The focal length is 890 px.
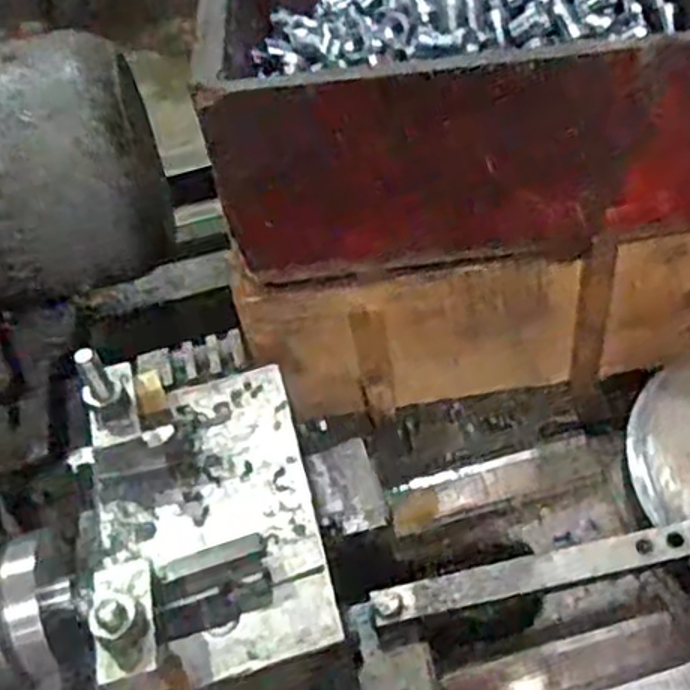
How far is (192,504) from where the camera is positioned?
0.49 metres

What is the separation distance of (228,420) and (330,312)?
15.4 centimetres

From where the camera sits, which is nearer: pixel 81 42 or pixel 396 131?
pixel 396 131

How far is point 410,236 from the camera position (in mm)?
598

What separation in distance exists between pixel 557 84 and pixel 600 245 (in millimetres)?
134

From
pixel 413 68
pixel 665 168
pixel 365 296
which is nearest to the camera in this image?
pixel 413 68

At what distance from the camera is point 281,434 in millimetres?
510

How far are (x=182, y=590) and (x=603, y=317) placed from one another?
382 mm

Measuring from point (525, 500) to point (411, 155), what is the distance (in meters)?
0.23

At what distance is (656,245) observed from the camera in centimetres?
61.2

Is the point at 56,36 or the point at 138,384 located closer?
the point at 138,384

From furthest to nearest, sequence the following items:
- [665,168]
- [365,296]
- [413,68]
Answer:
[365,296], [665,168], [413,68]

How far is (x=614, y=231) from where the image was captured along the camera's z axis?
604 millimetres

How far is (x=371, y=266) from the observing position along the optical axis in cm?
61.5

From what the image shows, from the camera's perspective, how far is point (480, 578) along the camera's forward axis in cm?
48.4

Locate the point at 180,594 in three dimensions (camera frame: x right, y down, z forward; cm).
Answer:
(-7.8, 12.0, 43.7)

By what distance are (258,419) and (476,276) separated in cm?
20.4

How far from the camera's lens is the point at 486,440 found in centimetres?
72.5

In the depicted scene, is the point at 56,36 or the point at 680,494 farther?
the point at 56,36

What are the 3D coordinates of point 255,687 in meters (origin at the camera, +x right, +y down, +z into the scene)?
(-0.044, 0.172, 0.456)

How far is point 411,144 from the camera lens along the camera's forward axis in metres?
0.55

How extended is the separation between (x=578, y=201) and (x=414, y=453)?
0.25 meters

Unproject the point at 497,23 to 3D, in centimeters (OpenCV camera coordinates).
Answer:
(10.4, -22.0, 60.0)
